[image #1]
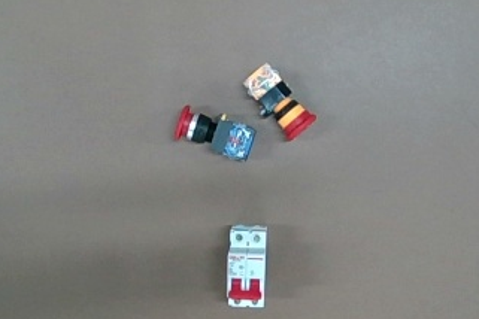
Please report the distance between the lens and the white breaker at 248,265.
approx. 21.6 inches
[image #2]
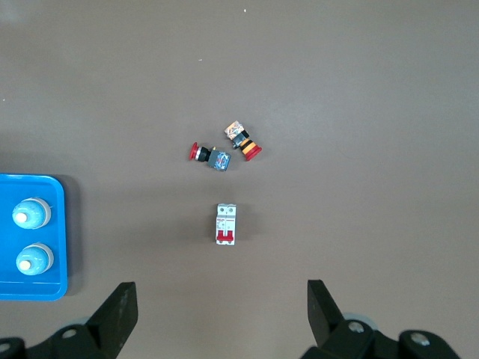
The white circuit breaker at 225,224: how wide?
approx. 1.4 inches
